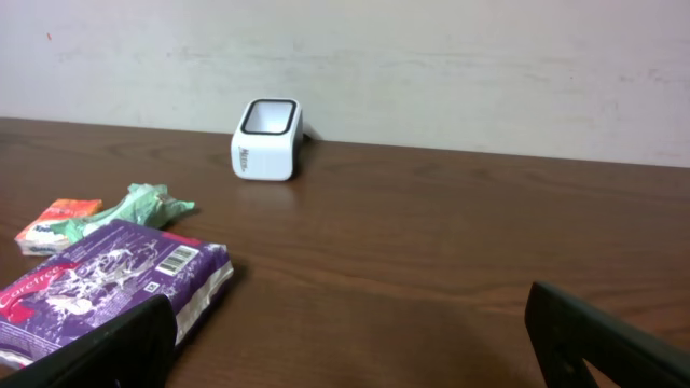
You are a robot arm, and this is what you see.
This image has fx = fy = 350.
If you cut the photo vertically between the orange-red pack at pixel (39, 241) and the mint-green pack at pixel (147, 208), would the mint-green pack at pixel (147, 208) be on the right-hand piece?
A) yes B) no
A) yes
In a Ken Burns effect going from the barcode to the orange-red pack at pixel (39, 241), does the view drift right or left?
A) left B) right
A) left
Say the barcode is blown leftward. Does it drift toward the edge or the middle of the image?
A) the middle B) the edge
B) the edge
